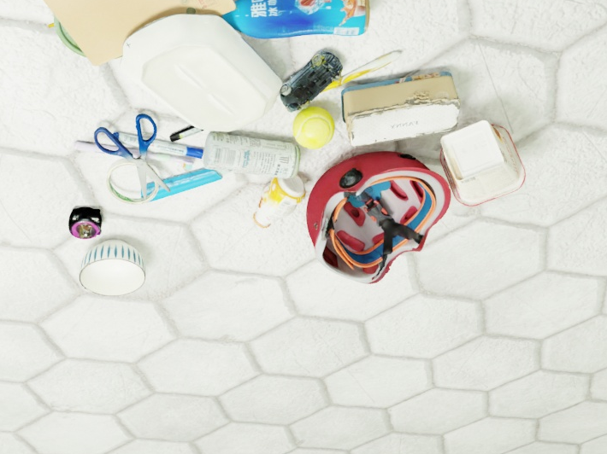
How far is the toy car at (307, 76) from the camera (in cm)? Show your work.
Edges: (282, 103), (337, 56)
Actual span across the view ≈ 10.5 cm
Span in the image = √((337 − 282)² + (103 − 56)²) = 72 px
Focal length ≈ 780 px
Distance from the camera = focal length × actual span / span in the image = 780 × 10.5 / 72 = 113.8 cm
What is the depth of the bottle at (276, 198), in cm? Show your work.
Edges: (254, 221), (300, 177)
Actual span across the view ≈ 10.7 cm
Span in the image = √((300 − 254)² + (221 − 177)²) = 64 px
Distance from the camera = focal length × actual span / span in the image = 780 × 10.7 / 64 = 130.4 cm
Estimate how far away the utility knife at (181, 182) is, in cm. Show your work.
Edges: (153, 196), (222, 174)
Actual span across the view ≈ 11.9 cm
Span in the image = √((222 − 153)² + (196 − 174)²) = 72 px
Distance from the camera = focal length × actual span / span in the image = 780 × 11.9 / 72 = 128.9 cm
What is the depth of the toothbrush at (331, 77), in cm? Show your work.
Edges: (286, 108), (400, 50)
Actual span across the view ≈ 19.0 cm
Span in the image = √((400 − 286)² + (108 − 50)²) = 128 px
Distance from the camera = focal length × actual span / span in the image = 780 × 19.0 / 128 = 115.8 cm
